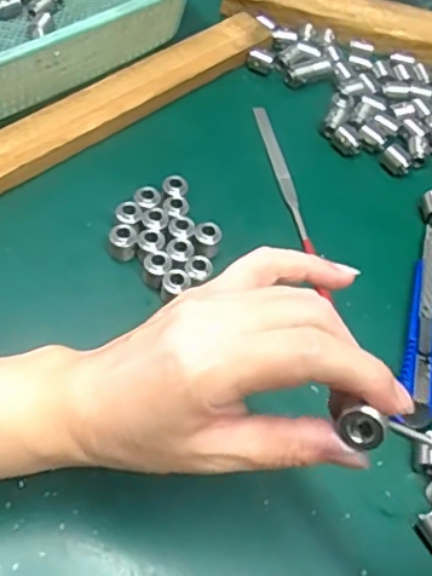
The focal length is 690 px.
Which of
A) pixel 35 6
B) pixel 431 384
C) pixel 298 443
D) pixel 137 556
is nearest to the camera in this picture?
pixel 298 443

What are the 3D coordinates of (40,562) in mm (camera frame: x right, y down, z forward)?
(-77, 118, 310)

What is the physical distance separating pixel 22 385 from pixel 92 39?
0.778 ft

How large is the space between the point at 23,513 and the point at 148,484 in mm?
57

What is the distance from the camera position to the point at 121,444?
0.855 feet

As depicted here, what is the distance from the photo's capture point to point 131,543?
0.318m

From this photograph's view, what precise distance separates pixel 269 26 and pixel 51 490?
362 millimetres

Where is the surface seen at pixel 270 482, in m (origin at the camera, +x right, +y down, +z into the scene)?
(0.025, 0.092, 0.341)

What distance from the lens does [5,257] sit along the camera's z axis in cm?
38.6

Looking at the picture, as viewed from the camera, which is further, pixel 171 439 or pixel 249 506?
pixel 249 506

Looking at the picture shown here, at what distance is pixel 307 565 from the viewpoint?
324 millimetres

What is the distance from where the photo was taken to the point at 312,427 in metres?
0.246

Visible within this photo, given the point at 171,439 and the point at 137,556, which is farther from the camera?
the point at 137,556

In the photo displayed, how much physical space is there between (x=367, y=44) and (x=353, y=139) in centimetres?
9.7

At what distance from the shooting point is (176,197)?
0.404 meters

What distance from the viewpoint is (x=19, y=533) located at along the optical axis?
31.4 cm

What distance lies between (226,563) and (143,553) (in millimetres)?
37

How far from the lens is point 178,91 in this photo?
1.502 feet

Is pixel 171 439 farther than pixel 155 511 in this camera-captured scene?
No

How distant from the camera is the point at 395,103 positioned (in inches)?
18.71

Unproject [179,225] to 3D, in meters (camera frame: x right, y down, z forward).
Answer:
(-0.021, -0.036, 0.395)

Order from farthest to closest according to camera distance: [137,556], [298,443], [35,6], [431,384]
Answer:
1. [35,6]
2. [431,384]
3. [137,556]
4. [298,443]

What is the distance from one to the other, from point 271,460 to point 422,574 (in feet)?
0.415
